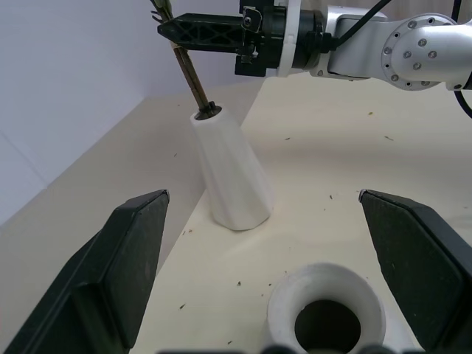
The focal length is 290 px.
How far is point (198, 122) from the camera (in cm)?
28.7
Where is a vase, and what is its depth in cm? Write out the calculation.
Position in the image: (232, 173)
Edges: (203, 178), (259, 162)
Size in the image = √((259 − 203)² + (178 − 162)²) = 58 px
Actual size ≈ 6.8 cm
Distance = focal length × actual size / size in the image = 290 × 6.8 / 58 = 34.0 cm
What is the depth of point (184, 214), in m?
0.41
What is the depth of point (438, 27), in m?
0.23
